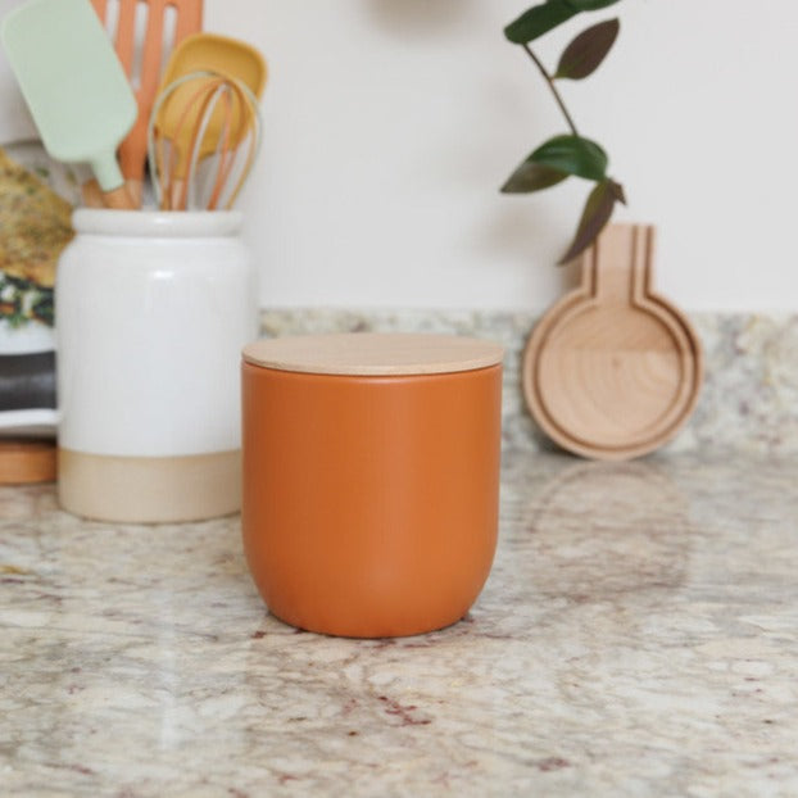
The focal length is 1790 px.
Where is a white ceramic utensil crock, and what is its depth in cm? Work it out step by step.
Location: (153, 363)
Edges: (145, 520), (158, 212)
Span in pixels = √((158 - 145)² + (520 - 212)²) = 308 px
Actual span ≈ 18.4 cm
Depth = focal length · actual span / span in pixels = 1790 · 18.4 / 308 = 106.9 cm
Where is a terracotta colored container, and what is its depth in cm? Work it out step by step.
Location: (371, 477)
Edges: (363, 636), (376, 336)
Span in pixels = √((376 - 363)² + (636 - 336)²) = 300 px
Actual span ≈ 14.4 cm
Depth = focal length · actual span / span in pixels = 1790 · 14.4 / 300 = 85.9 cm
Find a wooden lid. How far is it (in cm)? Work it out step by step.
Location: (373, 353)
Edges: (243, 353), (502, 353)
Span in pixels = 502 - 243 = 259 px
Actual span ≈ 12.6 cm
Depth = focal length · actual span / span in pixels = 1790 · 12.6 / 259 = 87.1 cm
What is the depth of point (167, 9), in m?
1.171
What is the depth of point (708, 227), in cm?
124.7
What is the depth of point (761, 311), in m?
1.247
